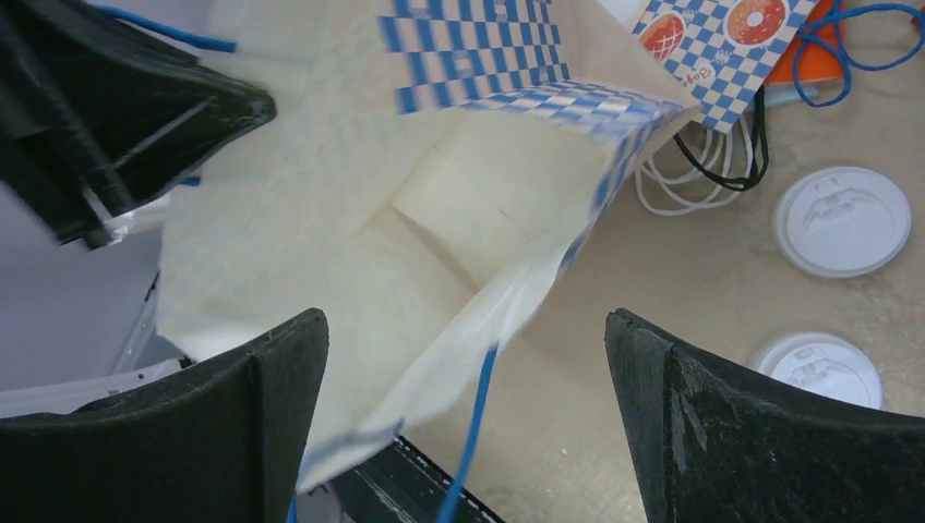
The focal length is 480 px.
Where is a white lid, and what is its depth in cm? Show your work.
Position in the image: (842, 213)
Opposite edges: (825, 169), (860, 273)
Size in the image = sqrt((860 - 825)**2 + (273 - 169)**2) = 110 px
Real size ~ 8.7 cm
Distance from the camera = focal length * real size / size in the image = 480 * 8.7 / 110 = 38.0 cm
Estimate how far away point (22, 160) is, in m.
0.143
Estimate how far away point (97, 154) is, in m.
0.165
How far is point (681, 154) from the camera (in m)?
0.447
